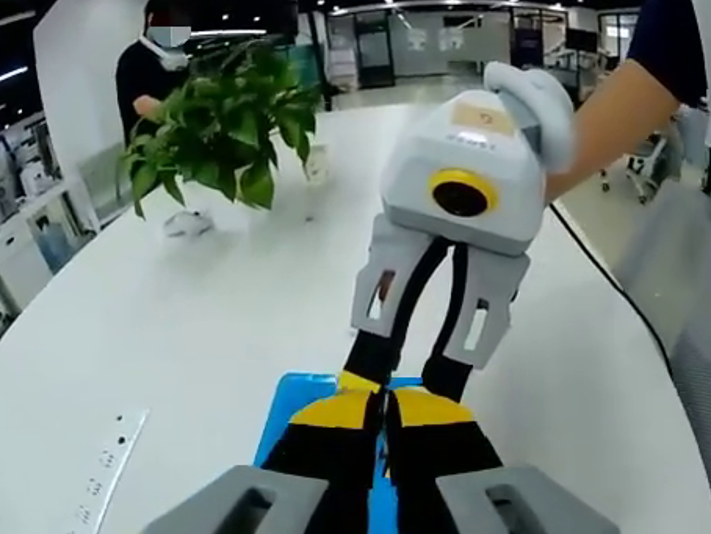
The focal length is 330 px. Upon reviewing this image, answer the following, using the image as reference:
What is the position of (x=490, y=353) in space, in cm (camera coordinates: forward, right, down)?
(14.6, 6.4, 4.2)

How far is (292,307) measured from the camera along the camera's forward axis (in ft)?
1.377

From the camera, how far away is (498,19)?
4.461 m

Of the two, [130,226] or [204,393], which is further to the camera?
[130,226]

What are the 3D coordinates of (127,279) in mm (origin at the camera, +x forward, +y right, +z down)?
(533, -445, 34)

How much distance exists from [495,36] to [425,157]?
22.144ft

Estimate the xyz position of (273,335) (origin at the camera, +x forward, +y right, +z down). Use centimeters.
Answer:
(38.2, -9.9, 8.3)

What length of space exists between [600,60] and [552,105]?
582.2cm

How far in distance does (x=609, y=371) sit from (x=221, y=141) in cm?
58.2

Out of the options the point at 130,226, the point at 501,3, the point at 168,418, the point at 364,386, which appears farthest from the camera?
the point at 501,3

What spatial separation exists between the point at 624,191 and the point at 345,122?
227.2 centimetres

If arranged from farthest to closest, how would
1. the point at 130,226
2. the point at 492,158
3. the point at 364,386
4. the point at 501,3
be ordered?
the point at 501,3, the point at 130,226, the point at 364,386, the point at 492,158

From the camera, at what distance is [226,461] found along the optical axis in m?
0.252

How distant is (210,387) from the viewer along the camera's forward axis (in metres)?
0.325

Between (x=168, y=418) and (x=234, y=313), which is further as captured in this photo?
(x=234, y=313)

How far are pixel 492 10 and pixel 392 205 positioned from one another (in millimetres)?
6828

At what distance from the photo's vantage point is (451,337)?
5.94 inches

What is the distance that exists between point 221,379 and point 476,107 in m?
0.352

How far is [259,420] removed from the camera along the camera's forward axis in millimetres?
288

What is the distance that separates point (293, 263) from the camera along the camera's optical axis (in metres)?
0.501

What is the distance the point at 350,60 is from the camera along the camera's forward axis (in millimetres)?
5487

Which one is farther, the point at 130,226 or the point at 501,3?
the point at 501,3

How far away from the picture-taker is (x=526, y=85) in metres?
0.113
